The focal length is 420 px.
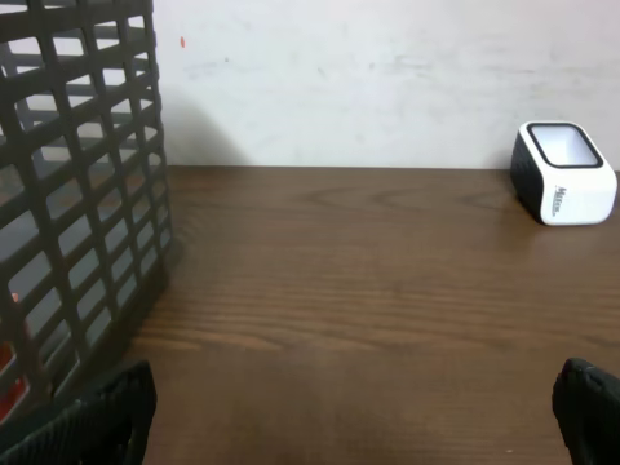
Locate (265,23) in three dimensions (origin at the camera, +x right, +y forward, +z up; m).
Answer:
(-0.055, 0.532, 0.261)

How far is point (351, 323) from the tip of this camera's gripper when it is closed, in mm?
256

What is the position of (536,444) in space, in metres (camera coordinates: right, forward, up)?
(0.142, 0.248, -0.133)

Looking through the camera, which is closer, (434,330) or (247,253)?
(434,330)

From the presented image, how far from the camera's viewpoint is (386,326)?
0.341 m

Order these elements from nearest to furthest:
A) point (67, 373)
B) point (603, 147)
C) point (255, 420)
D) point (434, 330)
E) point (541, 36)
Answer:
point (67, 373) → point (255, 420) → point (434, 330) → point (541, 36) → point (603, 147)

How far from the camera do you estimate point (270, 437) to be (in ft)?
0.871

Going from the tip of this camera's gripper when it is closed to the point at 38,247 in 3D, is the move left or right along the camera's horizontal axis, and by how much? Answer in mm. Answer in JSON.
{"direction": "left", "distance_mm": 136}

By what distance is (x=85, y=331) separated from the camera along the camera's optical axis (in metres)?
0.258

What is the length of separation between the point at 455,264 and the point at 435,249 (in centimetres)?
2.9

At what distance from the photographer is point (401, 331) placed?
1.102 feet

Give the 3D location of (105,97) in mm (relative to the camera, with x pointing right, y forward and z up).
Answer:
(-116, 251, 77)

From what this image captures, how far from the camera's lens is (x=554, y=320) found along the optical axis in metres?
0.335

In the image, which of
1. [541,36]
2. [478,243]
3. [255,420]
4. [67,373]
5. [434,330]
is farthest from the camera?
[541,36]

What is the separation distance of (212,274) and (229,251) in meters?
0.039

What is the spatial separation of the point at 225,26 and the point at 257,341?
0.406 m

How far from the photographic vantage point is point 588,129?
56.0 cm

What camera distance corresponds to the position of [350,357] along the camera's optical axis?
1.036 ft

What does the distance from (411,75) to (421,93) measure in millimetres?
28

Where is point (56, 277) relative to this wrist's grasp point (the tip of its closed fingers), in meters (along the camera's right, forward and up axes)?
(-0.136, 0.129, 0.011)

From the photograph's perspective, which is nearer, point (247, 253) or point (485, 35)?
point (247, 253)

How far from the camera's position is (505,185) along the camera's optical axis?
1.818ft

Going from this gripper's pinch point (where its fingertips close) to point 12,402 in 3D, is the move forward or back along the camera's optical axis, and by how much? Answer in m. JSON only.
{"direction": "forward", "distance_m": 0.112}

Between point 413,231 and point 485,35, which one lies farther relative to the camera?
point 485,35

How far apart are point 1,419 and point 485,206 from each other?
0.484 m

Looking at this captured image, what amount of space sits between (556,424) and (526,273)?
16.6 centimetres

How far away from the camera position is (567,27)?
1.627 ft
